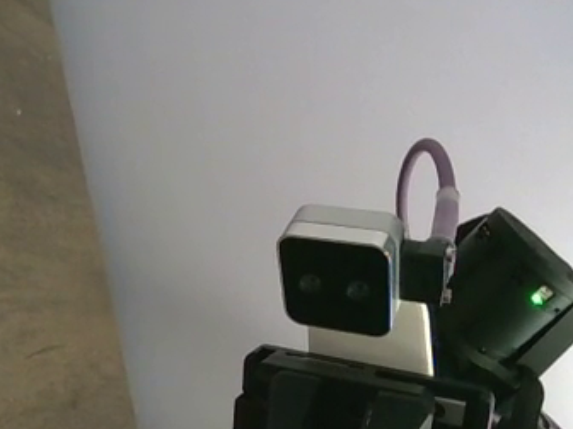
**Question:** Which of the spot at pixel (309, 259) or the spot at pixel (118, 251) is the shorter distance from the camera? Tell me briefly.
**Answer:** The spot at pixel (309, 259) is closer.

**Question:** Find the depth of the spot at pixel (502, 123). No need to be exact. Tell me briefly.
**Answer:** About 81 centimetres from the camera.

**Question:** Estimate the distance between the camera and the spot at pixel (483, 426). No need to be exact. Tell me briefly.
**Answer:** 24 centimetres, roughly.

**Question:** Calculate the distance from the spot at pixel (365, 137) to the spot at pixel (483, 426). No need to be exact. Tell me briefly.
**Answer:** 60 centimetres or so.

